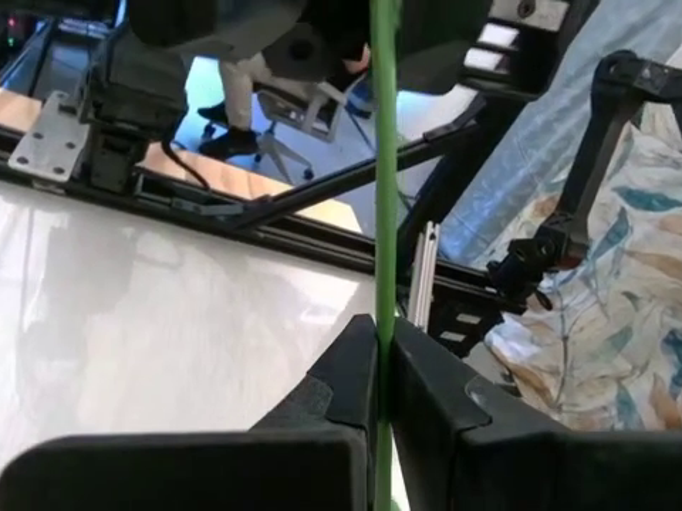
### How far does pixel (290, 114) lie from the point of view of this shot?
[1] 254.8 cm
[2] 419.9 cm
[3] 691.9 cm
[1]

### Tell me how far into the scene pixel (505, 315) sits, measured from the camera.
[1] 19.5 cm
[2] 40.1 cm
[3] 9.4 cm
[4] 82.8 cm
[4]

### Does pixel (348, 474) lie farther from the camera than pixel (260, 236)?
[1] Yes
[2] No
[2]

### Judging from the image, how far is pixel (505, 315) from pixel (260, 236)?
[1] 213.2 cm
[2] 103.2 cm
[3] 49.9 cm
[3]

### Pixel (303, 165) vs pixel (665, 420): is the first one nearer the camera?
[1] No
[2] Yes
[1]

